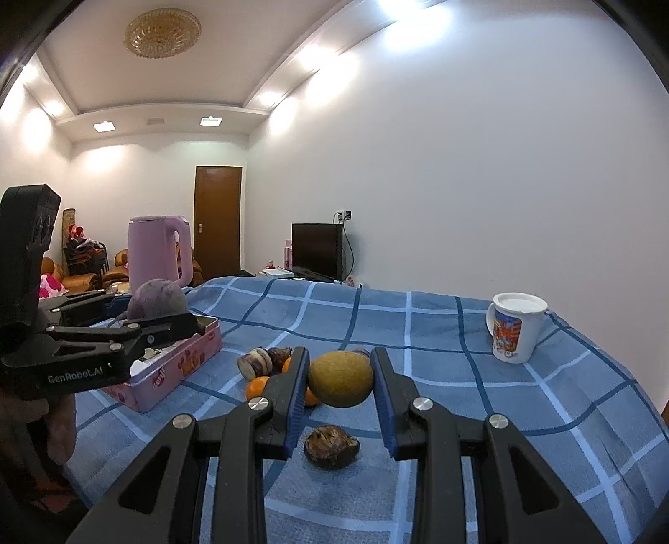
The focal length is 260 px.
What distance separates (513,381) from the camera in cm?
29.0

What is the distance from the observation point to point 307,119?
94.32 inches

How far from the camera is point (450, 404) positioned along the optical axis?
26.1 centimetres

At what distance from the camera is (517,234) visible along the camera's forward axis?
102.9 cm

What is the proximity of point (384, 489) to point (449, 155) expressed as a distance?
1.570 meters

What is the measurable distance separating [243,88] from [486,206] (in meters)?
3.434

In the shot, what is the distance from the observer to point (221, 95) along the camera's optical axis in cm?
261.5

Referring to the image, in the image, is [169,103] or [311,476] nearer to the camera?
[311,476]

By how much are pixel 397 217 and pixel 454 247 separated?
0.467 meters

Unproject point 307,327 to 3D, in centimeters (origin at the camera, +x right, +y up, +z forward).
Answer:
(-5.9, -7.4, 48.3)

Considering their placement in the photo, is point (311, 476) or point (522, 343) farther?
point (522, 343)

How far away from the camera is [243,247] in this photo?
4.465 meters

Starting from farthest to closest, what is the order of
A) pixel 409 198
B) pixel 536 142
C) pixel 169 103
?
pixel 169 103
pixel 409 198
pixel 536 142

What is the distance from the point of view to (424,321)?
0.470 metres

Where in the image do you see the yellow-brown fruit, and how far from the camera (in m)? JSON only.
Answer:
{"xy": [341, 379], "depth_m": 0.098}

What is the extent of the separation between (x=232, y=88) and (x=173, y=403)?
152.21 inches

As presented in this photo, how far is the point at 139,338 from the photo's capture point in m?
0.112

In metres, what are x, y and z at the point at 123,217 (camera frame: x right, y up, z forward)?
(-3.577, 1.188, 3.056)
